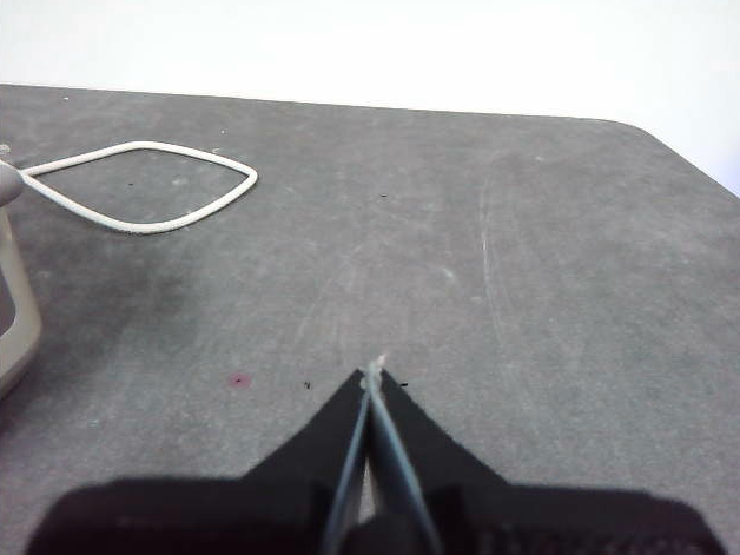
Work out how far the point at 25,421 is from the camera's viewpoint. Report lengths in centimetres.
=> 25.2 cm
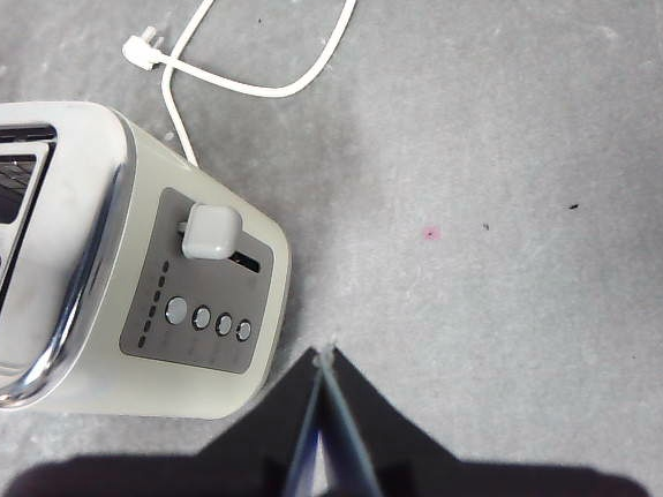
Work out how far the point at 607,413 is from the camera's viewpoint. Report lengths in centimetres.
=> 28.1 cm
